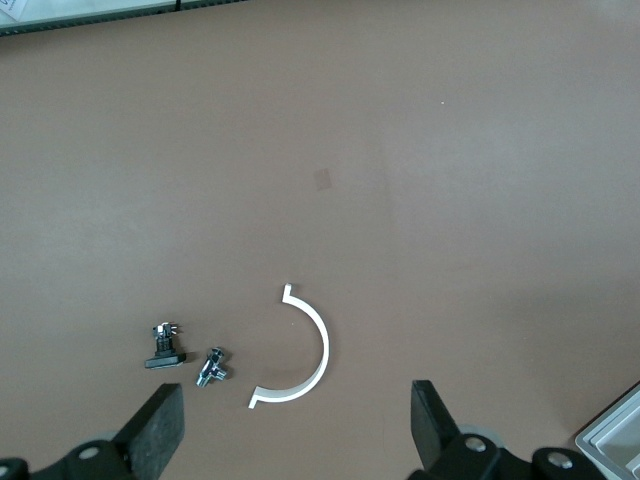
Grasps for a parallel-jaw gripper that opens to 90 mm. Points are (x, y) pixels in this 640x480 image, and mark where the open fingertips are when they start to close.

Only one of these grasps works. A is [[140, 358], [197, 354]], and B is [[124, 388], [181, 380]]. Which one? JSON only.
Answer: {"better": "A", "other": "misses"}

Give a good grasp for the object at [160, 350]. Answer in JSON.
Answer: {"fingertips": [[151, 323], [183, 367]]}

